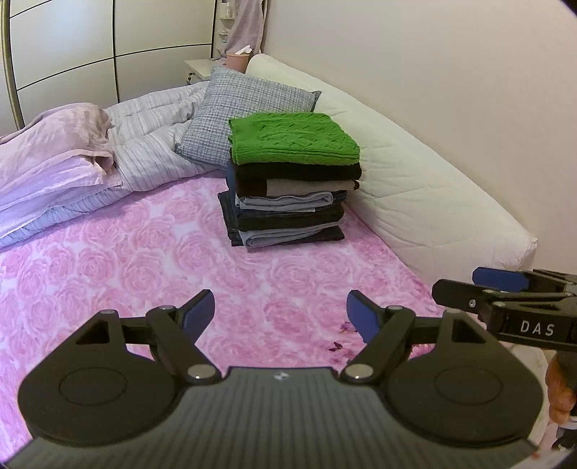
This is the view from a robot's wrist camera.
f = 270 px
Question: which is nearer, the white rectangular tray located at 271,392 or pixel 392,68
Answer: no white rectangular tray in view

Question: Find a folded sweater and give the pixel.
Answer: 294,137

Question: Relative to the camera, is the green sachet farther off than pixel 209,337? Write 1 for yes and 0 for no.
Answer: green sachet not visible

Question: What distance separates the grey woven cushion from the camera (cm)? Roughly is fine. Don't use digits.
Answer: eighty-two centimetres

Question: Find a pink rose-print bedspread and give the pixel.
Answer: 144,253

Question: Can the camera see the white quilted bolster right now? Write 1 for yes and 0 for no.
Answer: 1

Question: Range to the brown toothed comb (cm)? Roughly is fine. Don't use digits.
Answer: not in view

